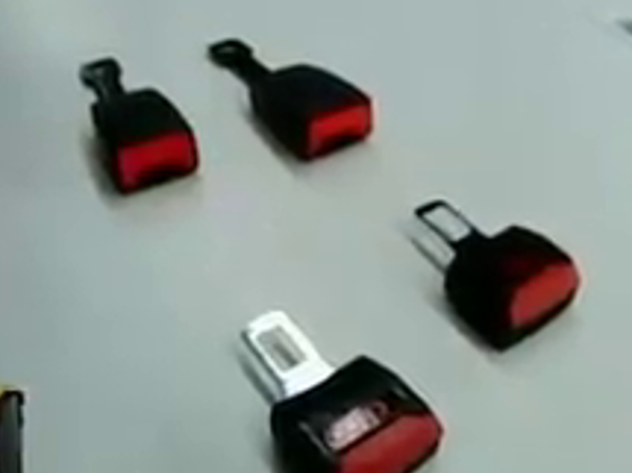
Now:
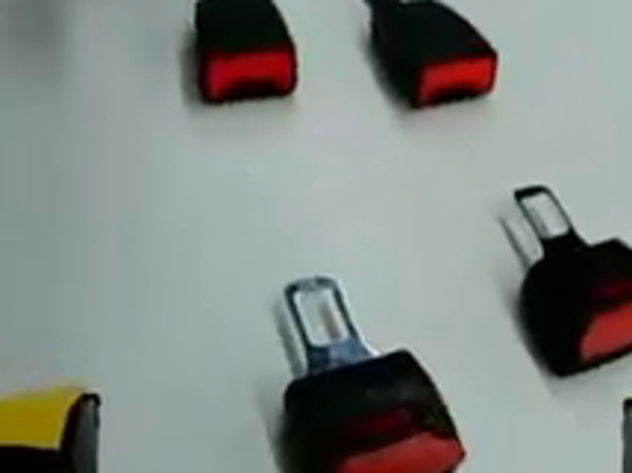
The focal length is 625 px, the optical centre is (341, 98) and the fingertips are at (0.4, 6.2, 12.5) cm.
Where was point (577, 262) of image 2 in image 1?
[486, 253]
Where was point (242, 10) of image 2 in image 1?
[133, 106]
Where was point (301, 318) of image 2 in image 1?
[261, 354]
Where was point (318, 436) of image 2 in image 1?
[311, 447]
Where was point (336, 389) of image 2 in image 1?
[315, 404]
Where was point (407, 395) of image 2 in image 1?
[379, 392]
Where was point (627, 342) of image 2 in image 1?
[550, 306]
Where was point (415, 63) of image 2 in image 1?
[301, 120]
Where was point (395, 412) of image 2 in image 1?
[373, 409]
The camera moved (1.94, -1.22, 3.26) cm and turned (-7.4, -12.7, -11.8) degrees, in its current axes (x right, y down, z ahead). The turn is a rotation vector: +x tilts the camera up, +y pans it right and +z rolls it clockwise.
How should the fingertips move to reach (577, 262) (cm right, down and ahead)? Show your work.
Same point in image 1: (486, 253)
Lens distortion: too large to triangulate
Depth by eye ~ 23.1 cm
Right of the camera ~ 9.4 cm
Down from the camera ~ 6.6 cm
From the fingertips = (right, down, depth) - fingertips = (9.4, 6.6, 23.1) - (0.4, 6.2, 12.5) = (9.0, 0.4, 10.6) cm
Between the fingers? no
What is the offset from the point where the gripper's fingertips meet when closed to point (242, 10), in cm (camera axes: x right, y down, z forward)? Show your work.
Same point in image 1: (133, 106)
Lens distortion: too large to triangulate
Depth by eye ~ 34.3 cm
Right of the camera = (x - centre x) * depth / focal length = (242 - 341) * 34.3 / 625 = -5.4 cm
Down from the camera = (y - centre y) * depth / focal length = (10 - 98) * 34.3 / 625 = -4.8 cm
From the fingertips = (right, down, depth) - fingertips = (-5.4, -4.8, 34.3) - (0.4, 6.2, 12.5) = (-5.8, -11.0, 21.8) cm
Between the fingers? no
